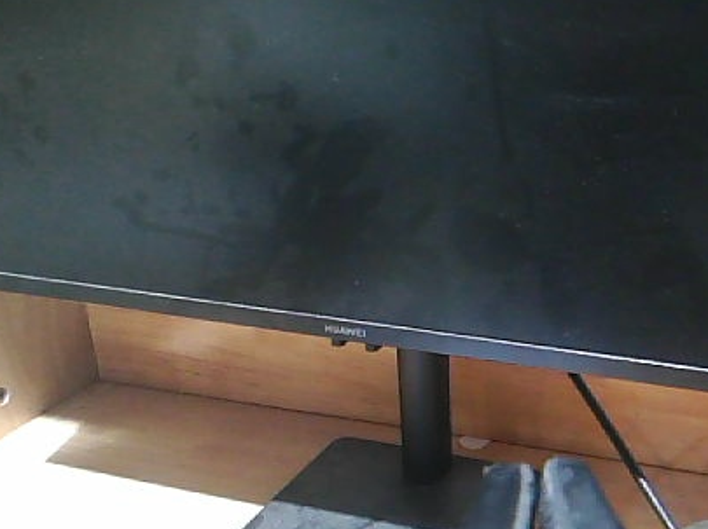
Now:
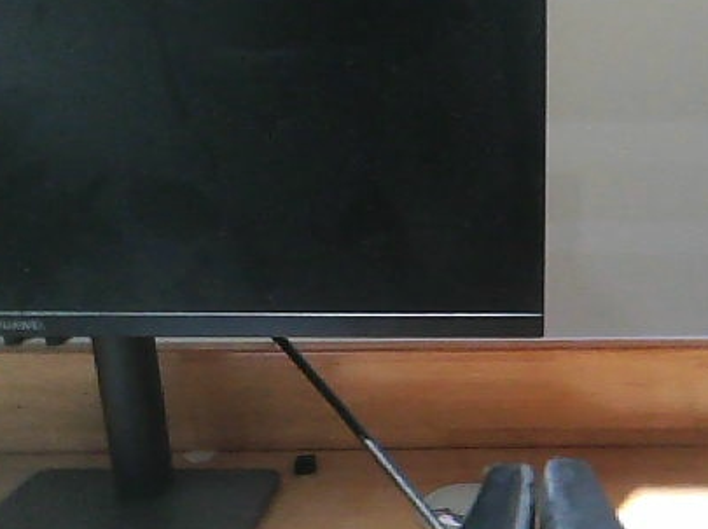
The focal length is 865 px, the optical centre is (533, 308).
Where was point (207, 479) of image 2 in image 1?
[480, 471]
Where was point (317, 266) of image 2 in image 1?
[616, 309]
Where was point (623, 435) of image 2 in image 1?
out of view
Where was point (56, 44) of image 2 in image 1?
[403, 82]
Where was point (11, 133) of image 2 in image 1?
[356, 160]
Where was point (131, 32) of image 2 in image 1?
[471, 73]
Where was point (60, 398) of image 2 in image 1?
[361, 373]
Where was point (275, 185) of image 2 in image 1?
[585, 228]
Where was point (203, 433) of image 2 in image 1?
[478, 423]
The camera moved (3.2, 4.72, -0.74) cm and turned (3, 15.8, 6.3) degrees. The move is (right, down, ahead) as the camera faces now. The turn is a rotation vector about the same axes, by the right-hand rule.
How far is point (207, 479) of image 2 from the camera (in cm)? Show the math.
In image 1: (480, 471)
Lens distortion: small
Corrected for the turn = (480, 471) rotated by (-3, -15.8, -6.3) degrees = (251, 548)
Parallax in y = 548 - 479 = 69 px
Pixels from centre = 548 - 308 = 240 px
Depth = (focal length * move down - pixels from centre * move ahead) / parallax = (865 * 4.72 - 240 * (-0.74)) / 69 = (4082.8 - (-177.6)) / 69 = 4260.4 / 69 = 61.7 cm
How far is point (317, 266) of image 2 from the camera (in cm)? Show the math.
In image 1: (616, 309)
Lens distortion: small
Corrected for the turn = (616, 309) rotated by (-3, -15.8, -6.3) degrees = (378, 359)
Parallax in y = 359 - 266 = 93 px
Pixels from centre = 359 - 308 = 51 px
Depth = (focal length * move down - pixels from centre * move ahead) / parallax = (865 * 4.72 - 51 * (-0.74)) / 93 = (4082.8 - (-37.74)) / 93 = 4120.54 / 93 = 44.3 cm
